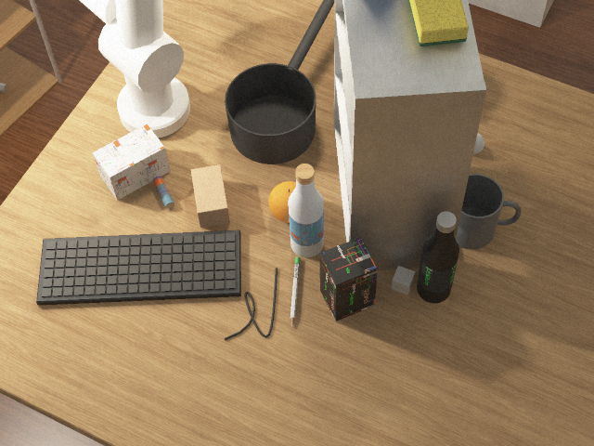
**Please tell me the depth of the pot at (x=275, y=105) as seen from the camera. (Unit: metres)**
2.04 m

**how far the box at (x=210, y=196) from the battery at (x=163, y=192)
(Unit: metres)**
0.10 m

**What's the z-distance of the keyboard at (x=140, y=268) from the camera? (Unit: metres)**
1.84 m

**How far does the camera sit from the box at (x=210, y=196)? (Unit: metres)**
1.88 m

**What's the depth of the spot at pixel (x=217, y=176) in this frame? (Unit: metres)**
1.90 m

